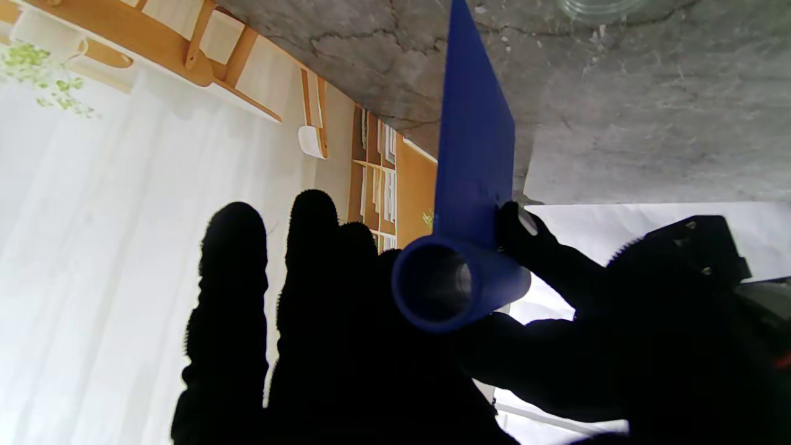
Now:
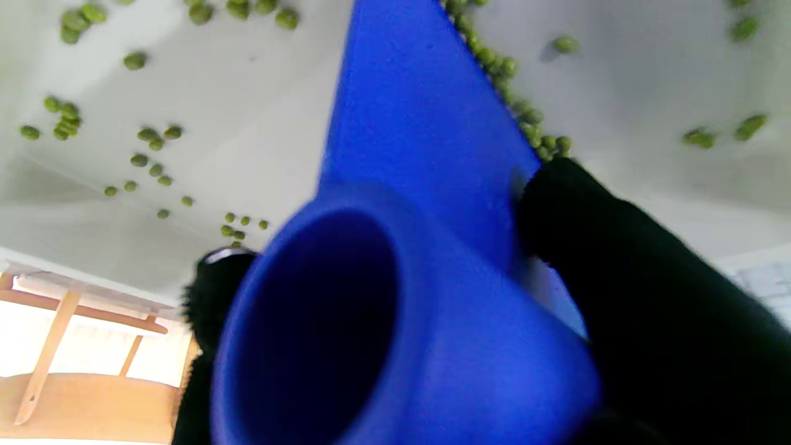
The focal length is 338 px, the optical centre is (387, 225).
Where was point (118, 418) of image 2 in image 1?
[135, 36]
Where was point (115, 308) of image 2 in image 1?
out of view
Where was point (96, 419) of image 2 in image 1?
[116, 28]
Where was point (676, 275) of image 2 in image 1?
on the gripper
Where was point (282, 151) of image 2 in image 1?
out of view
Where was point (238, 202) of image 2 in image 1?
out of view
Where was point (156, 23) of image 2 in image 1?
out of view
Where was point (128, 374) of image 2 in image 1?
[143, 10]
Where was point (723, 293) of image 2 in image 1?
on the gripper
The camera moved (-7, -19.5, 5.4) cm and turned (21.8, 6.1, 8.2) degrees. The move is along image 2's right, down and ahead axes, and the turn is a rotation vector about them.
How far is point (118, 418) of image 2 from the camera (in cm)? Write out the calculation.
In image 1: (135, 36)
Lens distortion: small
Without the rotation = (135, 36) rotated by (-21.8, -6.1, -8.2) degrees = (91, 209)
Parallax in y = 209 − 418 = -209 px
Pixels from centre = 209 − 225 = -16 px
Depth = (focal length × move down − pixels from centre × move ahead) / parallax = (338 × (-19.5) − (-16) × 5.4) / (-209) = (-6591 − (-86.4)) / (-209) = -6504.6 / (-209) = 31.1 cm
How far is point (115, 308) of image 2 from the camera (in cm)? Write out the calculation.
In image 1: out of view, so can't triangulate
Depth ≈ 34.8 cm
